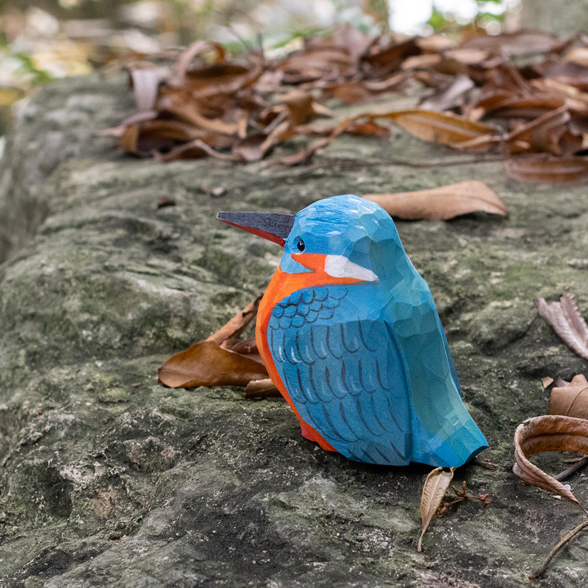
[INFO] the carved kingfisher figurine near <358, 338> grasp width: 0.049 m
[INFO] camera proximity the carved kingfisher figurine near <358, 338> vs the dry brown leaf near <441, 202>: the carved kingfisher figurine
